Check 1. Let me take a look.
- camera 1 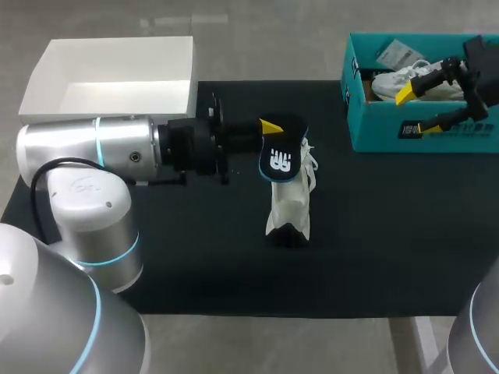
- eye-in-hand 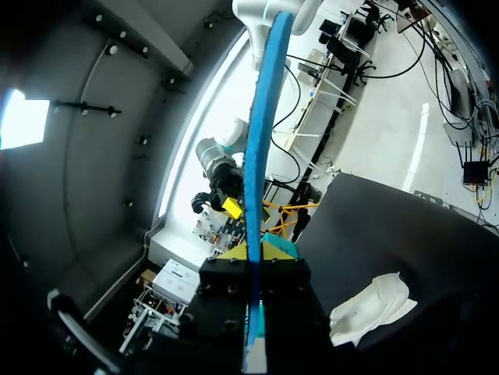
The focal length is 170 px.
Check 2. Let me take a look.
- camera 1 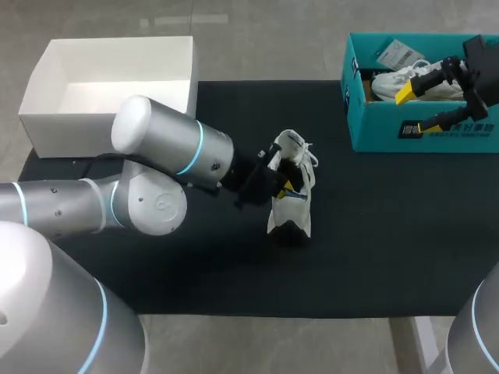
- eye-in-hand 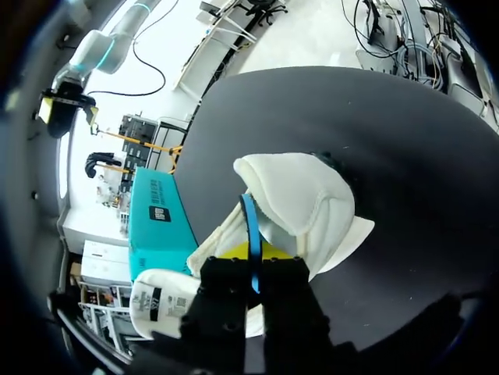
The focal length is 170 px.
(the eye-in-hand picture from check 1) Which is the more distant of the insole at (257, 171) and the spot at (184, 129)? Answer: The spot at (184, 129).
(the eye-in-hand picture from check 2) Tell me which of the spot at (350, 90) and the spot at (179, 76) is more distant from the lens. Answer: The spot at (179, 76).
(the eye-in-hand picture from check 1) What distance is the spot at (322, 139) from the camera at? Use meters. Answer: About 3.06 m.
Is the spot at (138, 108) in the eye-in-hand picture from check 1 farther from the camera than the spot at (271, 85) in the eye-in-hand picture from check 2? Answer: Yes.
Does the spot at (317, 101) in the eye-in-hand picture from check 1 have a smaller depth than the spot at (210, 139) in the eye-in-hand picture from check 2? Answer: No.
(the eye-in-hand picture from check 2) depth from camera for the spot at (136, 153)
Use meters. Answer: About 2.10 m.
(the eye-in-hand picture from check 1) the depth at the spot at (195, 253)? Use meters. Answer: About 3.39 m.
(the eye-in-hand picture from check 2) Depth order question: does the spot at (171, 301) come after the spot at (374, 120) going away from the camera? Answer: No.
